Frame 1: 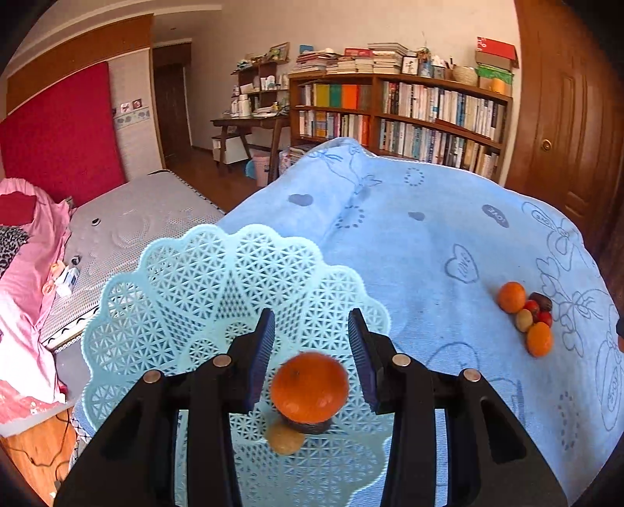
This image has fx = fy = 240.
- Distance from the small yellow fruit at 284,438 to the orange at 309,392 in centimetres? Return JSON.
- {"result_cm": 8.0}
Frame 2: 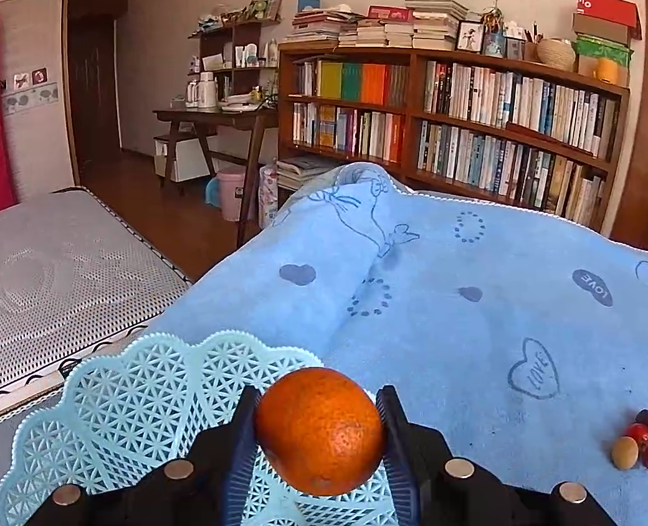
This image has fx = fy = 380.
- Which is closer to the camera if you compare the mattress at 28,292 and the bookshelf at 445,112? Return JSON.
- {"result": "mattress"}
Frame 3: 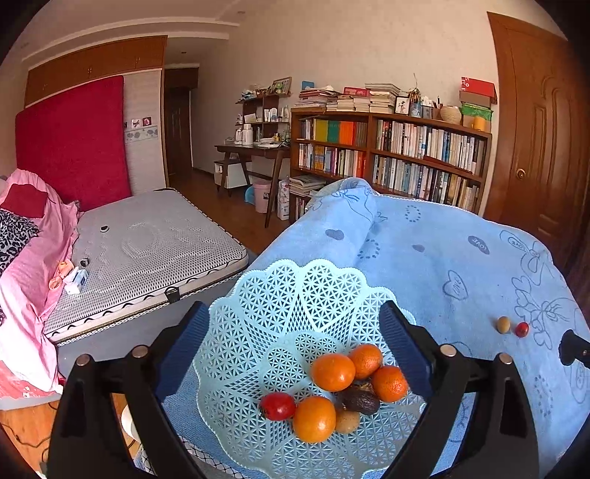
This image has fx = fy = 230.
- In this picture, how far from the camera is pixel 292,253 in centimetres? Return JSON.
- {"result_cm": 32.3}
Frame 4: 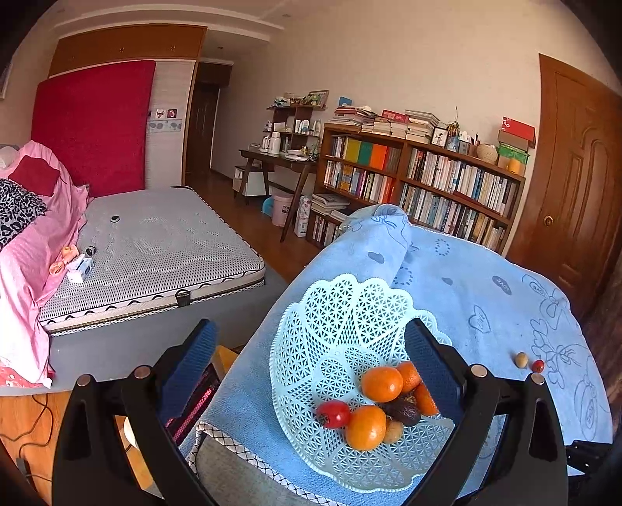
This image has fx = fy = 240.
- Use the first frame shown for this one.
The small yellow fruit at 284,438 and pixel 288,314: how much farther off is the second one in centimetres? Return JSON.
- {"result_cm": 7.4}
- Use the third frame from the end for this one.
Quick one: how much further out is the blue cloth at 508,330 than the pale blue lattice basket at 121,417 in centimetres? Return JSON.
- {"result_cm": 18.5}
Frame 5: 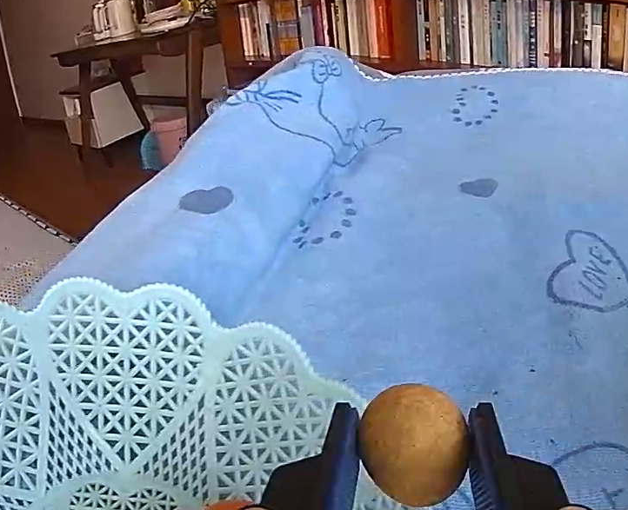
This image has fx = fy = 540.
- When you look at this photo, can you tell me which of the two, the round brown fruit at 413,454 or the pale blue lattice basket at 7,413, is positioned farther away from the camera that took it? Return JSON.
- {"result": "pale blue lattice basket"}
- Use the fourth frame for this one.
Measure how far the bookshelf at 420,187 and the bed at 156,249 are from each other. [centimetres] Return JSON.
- {"result_cm": 161.5}
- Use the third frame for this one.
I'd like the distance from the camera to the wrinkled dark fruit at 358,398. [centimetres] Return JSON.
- {"result_cm": 15.3}
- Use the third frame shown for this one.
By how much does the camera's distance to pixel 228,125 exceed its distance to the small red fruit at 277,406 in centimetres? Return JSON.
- {"result_cm": 313.3}
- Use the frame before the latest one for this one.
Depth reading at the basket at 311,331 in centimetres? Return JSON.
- {"result_cm": 22.1}
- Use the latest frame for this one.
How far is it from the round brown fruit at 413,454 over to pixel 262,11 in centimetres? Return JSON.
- {"result_cm": 198.9}
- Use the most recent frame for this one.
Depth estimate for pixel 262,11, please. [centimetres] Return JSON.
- {"result_cm": 184.1}
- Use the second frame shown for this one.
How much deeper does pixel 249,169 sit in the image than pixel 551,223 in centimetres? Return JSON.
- {"result_cm": 148.4}
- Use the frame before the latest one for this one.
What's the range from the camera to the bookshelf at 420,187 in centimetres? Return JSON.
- {"result_cm": 143.7}
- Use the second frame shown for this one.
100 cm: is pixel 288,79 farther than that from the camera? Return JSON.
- {"result": true}
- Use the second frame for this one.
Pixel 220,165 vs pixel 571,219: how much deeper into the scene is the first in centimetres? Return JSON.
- {"result_cm": 182.6}
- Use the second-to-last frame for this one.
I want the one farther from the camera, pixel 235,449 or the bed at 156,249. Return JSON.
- {"result": "bed at 156,249"}
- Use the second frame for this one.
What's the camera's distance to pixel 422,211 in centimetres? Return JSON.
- {"result_cm": 57.5}
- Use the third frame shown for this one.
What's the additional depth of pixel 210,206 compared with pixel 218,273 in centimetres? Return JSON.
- {"result_cm": 173.6}
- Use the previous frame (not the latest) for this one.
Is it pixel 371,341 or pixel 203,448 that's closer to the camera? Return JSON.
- {"result": "pixel 203,448"}
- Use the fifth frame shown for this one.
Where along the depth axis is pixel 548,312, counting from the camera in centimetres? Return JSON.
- {"result_cm": 27.4}
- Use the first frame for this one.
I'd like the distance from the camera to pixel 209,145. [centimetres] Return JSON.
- {"result_cm": 387.3}
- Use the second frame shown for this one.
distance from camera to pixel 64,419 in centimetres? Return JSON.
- {"result_cm": 14.7}
